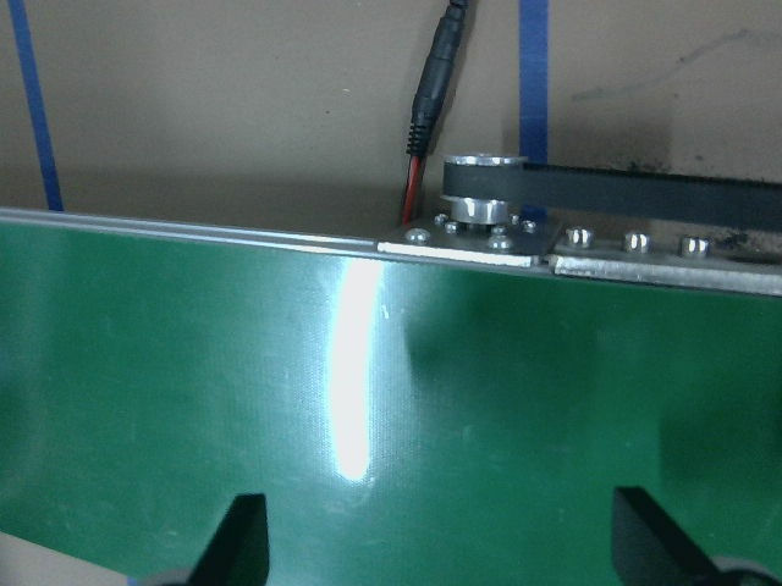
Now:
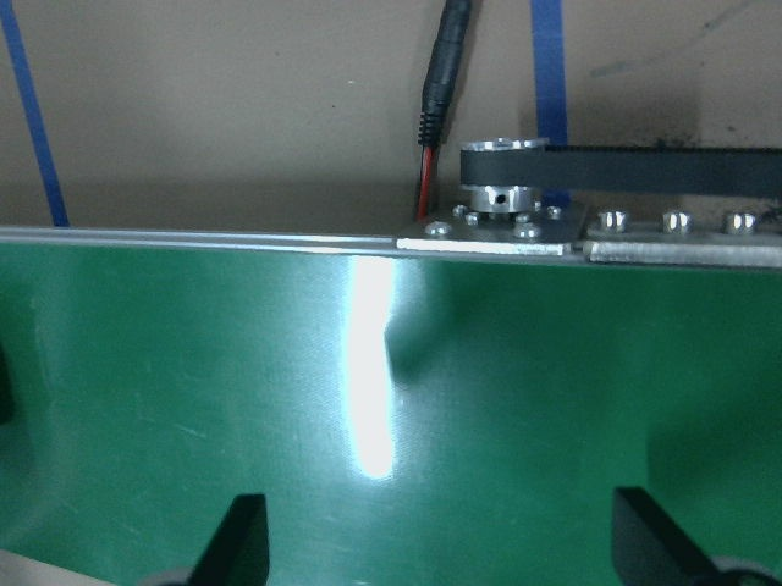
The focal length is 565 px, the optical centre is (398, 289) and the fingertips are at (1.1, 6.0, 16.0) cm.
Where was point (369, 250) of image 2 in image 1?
[352, 252]
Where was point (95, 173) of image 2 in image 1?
[93, 162]
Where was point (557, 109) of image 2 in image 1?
[539, 129]
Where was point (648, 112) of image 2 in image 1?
[623, 138]
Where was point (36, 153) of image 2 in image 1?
[35, 138]
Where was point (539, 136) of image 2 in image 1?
[520, 153]
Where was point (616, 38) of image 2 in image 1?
[597, 66]
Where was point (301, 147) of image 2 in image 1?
[294, 148]
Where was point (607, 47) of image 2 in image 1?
[589, 74]
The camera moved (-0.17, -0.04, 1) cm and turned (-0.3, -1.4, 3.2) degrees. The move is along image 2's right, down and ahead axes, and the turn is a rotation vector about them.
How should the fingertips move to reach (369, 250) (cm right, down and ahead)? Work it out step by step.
Match in image 1: (352, 252)
Lens distortion: small
With the camera's turn undone = (352, 252) rotated by (0.3, 1.4, -3.2) degrees = (364, 251)
Shift in x = 364 - 369 = -5 px, too small to triangulate
Estimated depth ≈ 16.2 cm
Right of the camera = (x - centre x) · depth / focal length = (369 - 398) · 16.2 / 565 = -0.8 cm
Down from the camera = (y - centre y) · depth / focal length = (250 - 289) · 16.2 / 565 = -1.1 cm
Offset = (right, down, depth) - fingertips = (-0.8, -1.1, 16.2) - (1.1, 6.0, 16.0) = (-1.9, -7.1, 0.2) cm
Is that point where the fingertips would close? no
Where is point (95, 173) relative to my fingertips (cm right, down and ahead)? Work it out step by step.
Match in image 1: (93, 162)
Lens distortion: small
With the camera's turn undone = (93, 162) rotated by (0.3, 1.4, -3.2) degrees = (104, 177)
Shift in x = 104 - 95 = 9 px, too small to triangulate
Estimated depth ≈ 27.3 cm
Right of the camera = (x - centre x) · depth / focal length = (95 - 398) · 27.3 / 565 = -14.6 cm
Down from the camera = (y - centre y) · depth / focal length = (173 - 289) · 27.3 / 565 = -5.6 cm
Offset = (right, down, depth) - fingertips = (-14.6, -5.6, 27.3) - (1.1, 6.0, 16.0) = (-15.7, -11.6, 11.3) cm
Is that point where the fingertips would close? no
